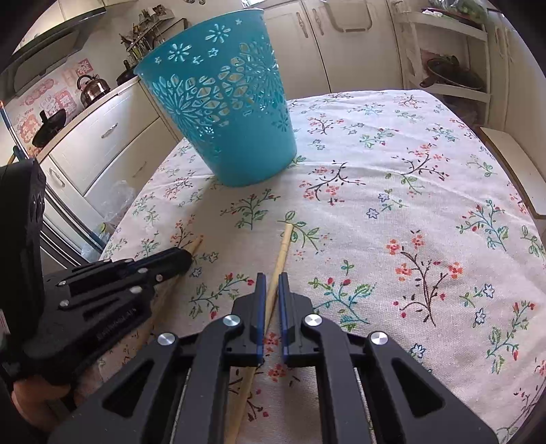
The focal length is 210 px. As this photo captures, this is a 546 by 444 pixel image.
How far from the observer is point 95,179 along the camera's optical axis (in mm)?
825

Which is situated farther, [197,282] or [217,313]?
[197,282]

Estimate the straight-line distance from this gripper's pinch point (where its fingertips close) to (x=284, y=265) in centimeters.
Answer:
1.7

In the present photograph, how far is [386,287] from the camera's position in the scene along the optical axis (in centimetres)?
10.5

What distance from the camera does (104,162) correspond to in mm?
858

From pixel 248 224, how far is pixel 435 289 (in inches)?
5.78

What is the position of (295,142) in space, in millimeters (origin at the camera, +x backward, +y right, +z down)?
(-218, 24, -95)

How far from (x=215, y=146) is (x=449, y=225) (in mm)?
199

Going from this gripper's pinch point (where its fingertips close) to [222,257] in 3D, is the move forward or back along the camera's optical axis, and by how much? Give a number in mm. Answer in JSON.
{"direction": "forward", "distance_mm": 33}

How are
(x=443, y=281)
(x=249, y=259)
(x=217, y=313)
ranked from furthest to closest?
(x=249, y=259), (x=217, y=313), (x=443, y=281)

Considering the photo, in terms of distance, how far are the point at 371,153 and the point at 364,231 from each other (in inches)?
3.74

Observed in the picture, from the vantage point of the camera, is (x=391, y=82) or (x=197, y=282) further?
(x=391, y=82)

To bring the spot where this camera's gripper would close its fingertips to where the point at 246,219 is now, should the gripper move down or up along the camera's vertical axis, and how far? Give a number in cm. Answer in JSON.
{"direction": "up", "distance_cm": 4.5}

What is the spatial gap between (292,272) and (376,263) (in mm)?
55

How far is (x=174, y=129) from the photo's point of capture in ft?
4.151

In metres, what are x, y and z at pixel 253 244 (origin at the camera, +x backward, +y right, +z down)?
(-0.160, -0.015, 0.012)

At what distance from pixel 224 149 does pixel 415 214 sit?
0.542ft

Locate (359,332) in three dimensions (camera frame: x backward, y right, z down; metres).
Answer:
(-0.095, 0.046, 0.055)

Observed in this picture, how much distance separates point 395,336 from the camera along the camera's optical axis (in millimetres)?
85

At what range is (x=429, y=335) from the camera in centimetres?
7.6

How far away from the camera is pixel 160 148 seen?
122.3 centimetres

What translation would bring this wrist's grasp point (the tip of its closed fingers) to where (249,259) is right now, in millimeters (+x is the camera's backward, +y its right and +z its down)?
(-23, -18, -14)

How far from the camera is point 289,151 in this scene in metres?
0.206

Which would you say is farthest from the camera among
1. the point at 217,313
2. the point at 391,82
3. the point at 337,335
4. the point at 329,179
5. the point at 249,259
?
the point at 391,82

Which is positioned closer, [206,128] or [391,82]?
[206,128]

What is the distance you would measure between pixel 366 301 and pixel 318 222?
6.8cm

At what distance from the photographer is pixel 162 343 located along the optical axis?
60 mm
